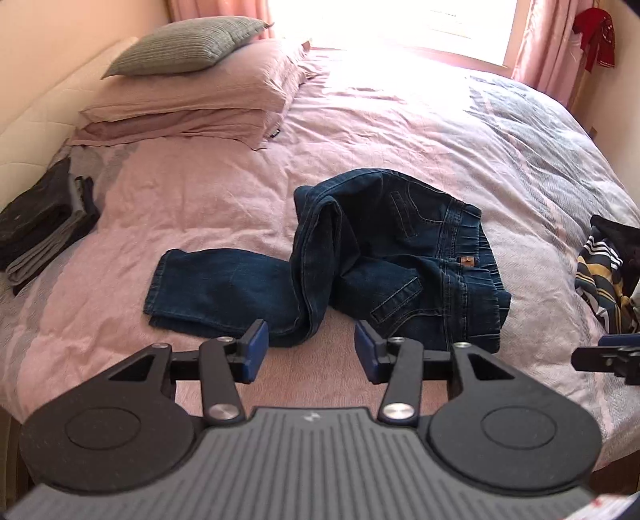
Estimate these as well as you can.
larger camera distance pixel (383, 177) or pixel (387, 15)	pixel (387, 15)
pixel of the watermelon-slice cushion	not visible
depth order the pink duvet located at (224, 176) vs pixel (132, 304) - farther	pink duvet located at (224, 176)
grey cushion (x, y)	(187, 48)
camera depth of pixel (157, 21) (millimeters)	1072
